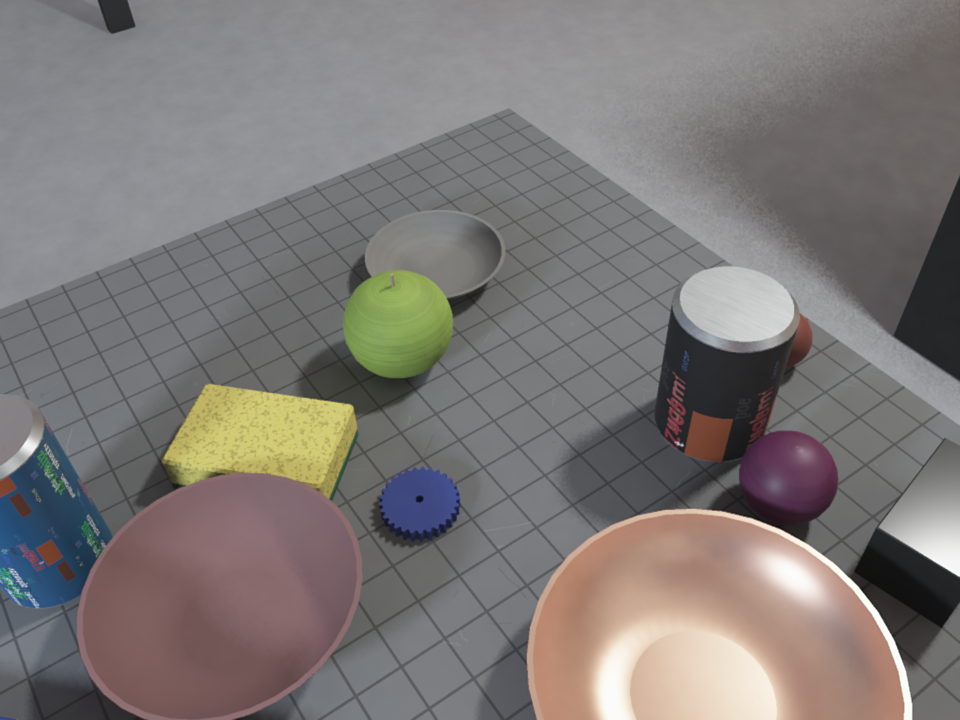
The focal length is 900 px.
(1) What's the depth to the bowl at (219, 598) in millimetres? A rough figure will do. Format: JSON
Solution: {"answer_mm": 526}
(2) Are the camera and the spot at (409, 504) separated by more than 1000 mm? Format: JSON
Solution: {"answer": false}
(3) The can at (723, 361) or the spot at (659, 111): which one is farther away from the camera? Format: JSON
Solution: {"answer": "spot at (659, 111)"}
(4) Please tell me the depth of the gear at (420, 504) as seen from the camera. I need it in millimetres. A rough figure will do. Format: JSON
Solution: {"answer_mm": 561}
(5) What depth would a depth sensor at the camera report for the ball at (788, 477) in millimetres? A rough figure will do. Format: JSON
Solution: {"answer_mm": 516}
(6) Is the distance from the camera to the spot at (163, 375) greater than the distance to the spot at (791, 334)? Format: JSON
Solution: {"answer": true}
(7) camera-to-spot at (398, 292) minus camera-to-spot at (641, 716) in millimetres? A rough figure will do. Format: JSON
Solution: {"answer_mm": 138}
